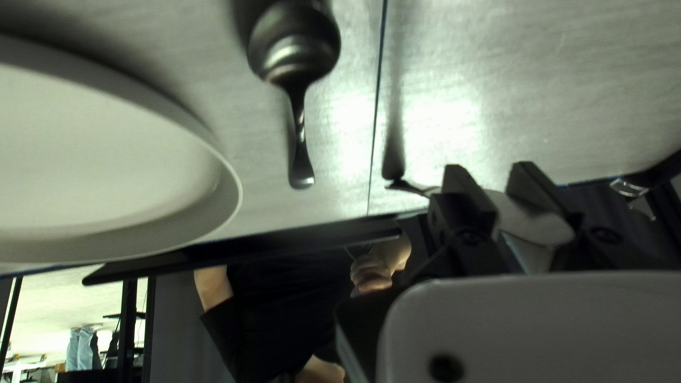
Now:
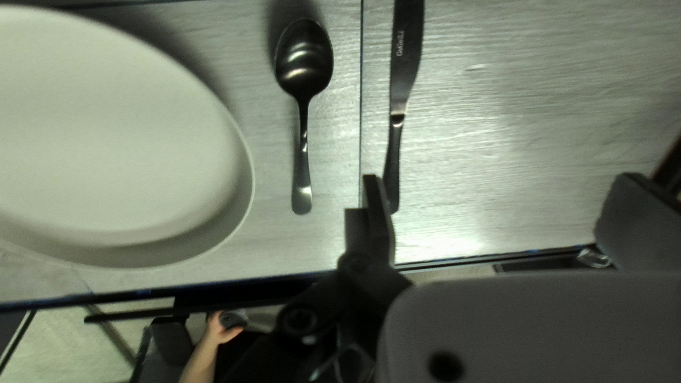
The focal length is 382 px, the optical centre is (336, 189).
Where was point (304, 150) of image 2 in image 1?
[302, 134]
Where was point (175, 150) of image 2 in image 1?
[128, 153]
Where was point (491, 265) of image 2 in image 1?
hidden
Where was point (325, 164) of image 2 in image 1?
[328, 143]
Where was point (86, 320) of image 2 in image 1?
[84, 281]
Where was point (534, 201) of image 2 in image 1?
[575, 148]
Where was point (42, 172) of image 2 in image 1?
out of view
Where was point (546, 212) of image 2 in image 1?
[584, 156]
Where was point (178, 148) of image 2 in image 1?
[133, 150]
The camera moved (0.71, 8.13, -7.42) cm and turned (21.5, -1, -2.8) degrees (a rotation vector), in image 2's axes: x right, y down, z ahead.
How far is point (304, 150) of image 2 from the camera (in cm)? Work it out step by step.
Match in image 1: (302, 134)
Lens distortion: small
Corrected for the turn = (302, 134) rotated by (-21.5, 1, 2.8) degrees = (307, 278)
Disparity in y = 278 - 150 = 128 px
Pixels from centre = 278 - 189 = 89 px
Depth = (focal length * move down - pixels from centre * move ahead) / disparity = (382 * 8.13 - 89 * (-7.42)) / 128 = (3105.66 - (-660.38)) / 128 = 3766.04 / 128 = 29.4 cm
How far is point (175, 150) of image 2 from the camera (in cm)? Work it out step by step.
Match in image 1: (128, 153)
Lens distortion: small
Corrected for the turn = (128, 153) rotated by (-21.5, 1, 2.8) degrees = (129, 288)
Disparity in y = 288 - 150 = 138 px
Pixels from centre = 288 - 189 = 99 px
Depth = (focal length * move down - pixels from centre * move ahead) / disparity = (382 * 8.13 - 99 * (-7.42)) / 138 = (3105.66 - (-734.58)) / 138 = 3840.24 / 138 = 27.8 cm
